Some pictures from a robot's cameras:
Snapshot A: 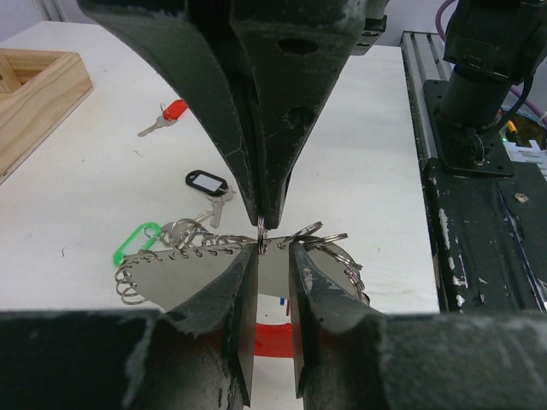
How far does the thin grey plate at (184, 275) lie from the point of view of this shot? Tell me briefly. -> 0.178 m or so.
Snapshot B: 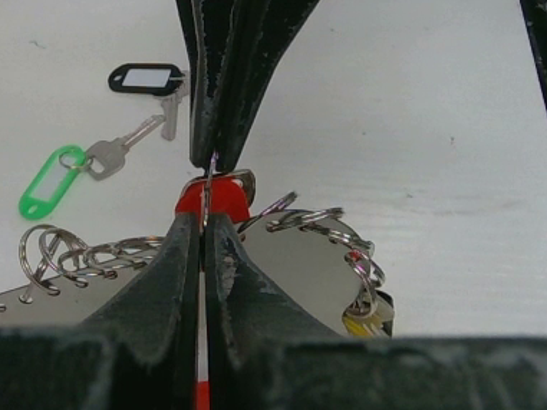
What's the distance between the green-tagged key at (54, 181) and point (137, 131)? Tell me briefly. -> Estimated: 0.053 m.
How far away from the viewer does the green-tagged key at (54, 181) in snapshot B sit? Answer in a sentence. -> It's about 0.289 m away.
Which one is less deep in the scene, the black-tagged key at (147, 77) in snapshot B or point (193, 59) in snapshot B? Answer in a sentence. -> Point (193, 59) in snapshot B is closer to the camera.
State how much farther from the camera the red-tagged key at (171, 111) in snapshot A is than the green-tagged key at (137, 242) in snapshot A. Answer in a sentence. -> The red-tagged key at (171, 111) in snapshot A is farther by 0.138 m.
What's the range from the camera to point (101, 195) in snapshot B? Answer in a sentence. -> It's roughly 0.282 m from the lens.
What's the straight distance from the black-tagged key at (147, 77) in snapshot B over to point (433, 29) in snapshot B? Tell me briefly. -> 0.169 m
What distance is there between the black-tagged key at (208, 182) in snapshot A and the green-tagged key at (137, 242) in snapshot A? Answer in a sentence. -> The distance is about 0.088 m.
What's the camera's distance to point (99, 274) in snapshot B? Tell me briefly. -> 0.162 m, roughly.
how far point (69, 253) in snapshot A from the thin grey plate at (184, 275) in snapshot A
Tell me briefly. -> Estimated: 0.159 m.
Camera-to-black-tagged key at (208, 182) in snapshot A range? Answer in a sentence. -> Its depth is about 0.332 m.
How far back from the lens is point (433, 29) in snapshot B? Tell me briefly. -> Close to 0.324 m.
